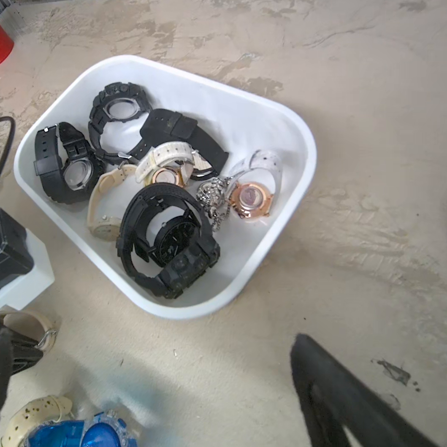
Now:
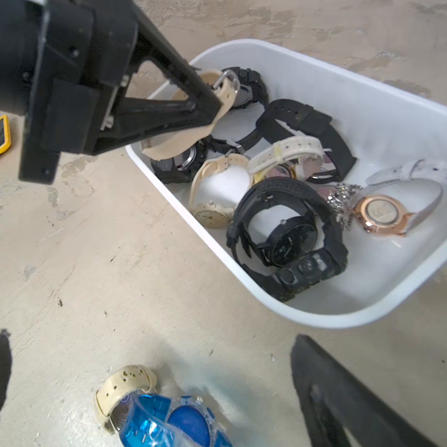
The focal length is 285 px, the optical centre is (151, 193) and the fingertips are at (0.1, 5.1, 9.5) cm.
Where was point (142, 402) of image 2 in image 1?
[48, 434]
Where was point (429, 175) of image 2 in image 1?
[261, 164]
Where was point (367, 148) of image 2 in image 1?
[235, 142]
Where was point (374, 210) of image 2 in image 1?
[246, 196]
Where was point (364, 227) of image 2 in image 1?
[239, 214]
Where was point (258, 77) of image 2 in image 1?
[139, 89]
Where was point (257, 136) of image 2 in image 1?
[145, 145]
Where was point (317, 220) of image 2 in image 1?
[197, 216]
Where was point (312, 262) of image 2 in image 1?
[183, 258]
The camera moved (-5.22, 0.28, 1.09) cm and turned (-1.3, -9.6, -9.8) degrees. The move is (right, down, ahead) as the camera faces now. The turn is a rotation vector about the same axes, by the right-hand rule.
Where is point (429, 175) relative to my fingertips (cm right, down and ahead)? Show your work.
Match in image 1: (261, 164)
Lens distortion: small
Corrected for the turn = (261, 164) rotated by (1.3, 9.6, 9.8) degrees = (325, 180)
Parallax in x = 325 - 429 = -104 px
Pixels from centre = 325 - 151 = 174 px
Depth = (focal length * move right - pixels from centre * move ahead) / parallax = (285 * (-5.22) - 174 * 1.09) / (-104) = (-1487.7 - 189.66) / (-104) = -1677.36 / (-104) = 16.1 cm
Right of the camera ≈ 15.8 cm
Down from the camera ≈ -0.9 cm
Offset = (right, down, depth) - fingertips = (15.8, -0.9, 16.1) - (0.1, 5.1, 9.5) = (15.7, -6.0, 6.6) cm
If I closed now, would that point be between the fingertips? no
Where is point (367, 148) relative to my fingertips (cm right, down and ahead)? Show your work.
Match in image 1: (235, 142)
Lens distortion: small
Corrected for the turn = (235, 142) rotated by (1.3, 9.6, 9.8) degrees = (299, 152)
Parallax in x = 299 - 367 = -68 px
Pixels from centre = 299 - 151 = 148 px
Depth = (focal length * move right - pixels from centre * move ahead) / parallax = (285 * (-5.22) - 148 * 1.09) / (-68) = (-1487.7 - 161.32) / (-68) = -1649.02 / (-68) = 24.3 cm
Right of the camera ≈ 18.4 cm
Down from the camera ≈ -3.6 cm
Offset = (right, down, depth) - fingertips = (18.4, -3.6, 24.3) - (0.1, 5.1, 9.5) = (18.3, -8.7, 14.8) cm
If I closed now, would that point be between the fingertips? no
